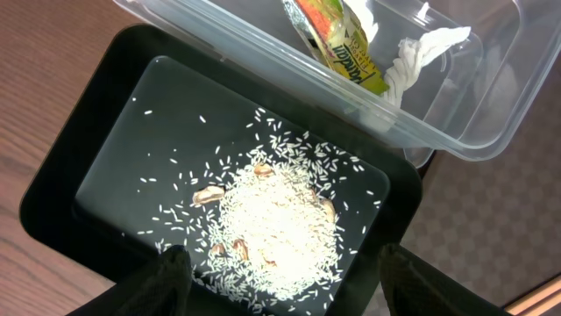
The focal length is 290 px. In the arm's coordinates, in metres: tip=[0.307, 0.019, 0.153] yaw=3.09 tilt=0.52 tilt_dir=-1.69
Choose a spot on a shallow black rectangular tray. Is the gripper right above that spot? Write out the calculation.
Shallow black rectangular tray: pixel (59, 224)
Spot straight below the gripper: (274, 207)
Offset right in the picture ≈ -0.183 m
Offset up in the picture ≈ -0.015 m
Picture right, in the arm's axes = (cos(yaw), sin(yaw)) = (cos(3.09), sin(3.09)) = (-0.999, 0.052)
Picture up, in the arm's axes = (-sin(yaw), cos(yaw)) = (-0.052, -0.999)
Move = offset right · picture right + offset up · picture up = -0.183 · (-0.999, 0.052) + (-0.015) · (-0.052, -0.999) = (0.184, 0.005) m
Target = tip + move = (0.307, 0.019) + (0.184, 0.005) = (0.491, 0.024) m
Distance to move = √(0.184² + 0.005²) = 0.184 m
Lined up (within 0.02 m)? 0.184 ≥ 0.02, so no
